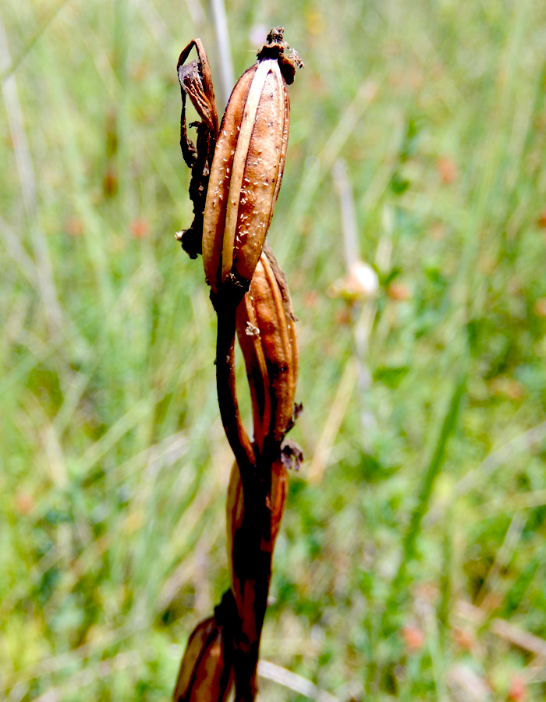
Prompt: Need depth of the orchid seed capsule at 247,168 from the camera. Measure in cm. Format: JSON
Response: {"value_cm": 7.7}

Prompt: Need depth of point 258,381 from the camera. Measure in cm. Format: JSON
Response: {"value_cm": 8.7}

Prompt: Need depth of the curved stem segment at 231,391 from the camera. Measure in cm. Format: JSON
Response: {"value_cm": 8.3}

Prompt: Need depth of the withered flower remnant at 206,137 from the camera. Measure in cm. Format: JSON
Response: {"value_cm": 7.9}

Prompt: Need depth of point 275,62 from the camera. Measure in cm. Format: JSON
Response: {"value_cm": 8.0}

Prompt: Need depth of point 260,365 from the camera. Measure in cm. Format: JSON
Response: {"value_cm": 8.6}

